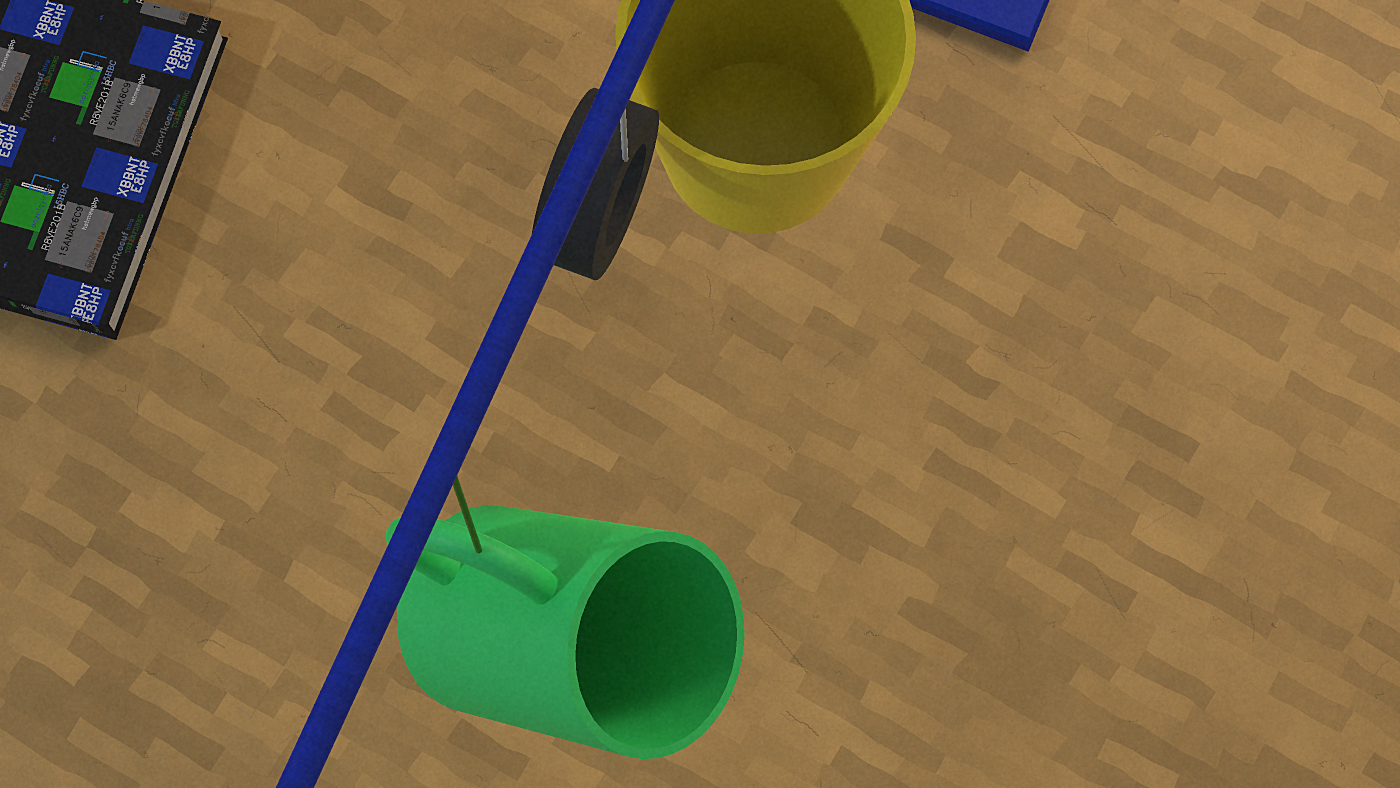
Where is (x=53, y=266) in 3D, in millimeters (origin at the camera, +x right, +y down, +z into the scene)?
(-289, -57, 1070)

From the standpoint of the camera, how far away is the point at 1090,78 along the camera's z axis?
112.2 cm

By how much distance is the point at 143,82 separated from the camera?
1.097 metres

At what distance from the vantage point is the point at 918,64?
1.123m

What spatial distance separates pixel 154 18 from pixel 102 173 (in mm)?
79

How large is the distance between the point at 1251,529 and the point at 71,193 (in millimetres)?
549

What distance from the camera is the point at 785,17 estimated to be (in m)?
0.785

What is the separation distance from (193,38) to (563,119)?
0.572ft

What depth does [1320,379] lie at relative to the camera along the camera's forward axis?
1.079 m

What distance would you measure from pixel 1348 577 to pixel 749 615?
0.264m

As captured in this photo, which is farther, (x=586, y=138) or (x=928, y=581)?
(x=928, y=581)

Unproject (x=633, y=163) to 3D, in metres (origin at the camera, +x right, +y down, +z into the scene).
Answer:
(-0.020, -0.068, 0.707)

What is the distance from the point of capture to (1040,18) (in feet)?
3.672

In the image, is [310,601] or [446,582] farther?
[310,601]

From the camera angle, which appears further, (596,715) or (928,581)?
(928,581)

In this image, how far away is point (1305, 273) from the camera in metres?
1.094

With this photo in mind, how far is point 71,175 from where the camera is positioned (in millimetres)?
1083
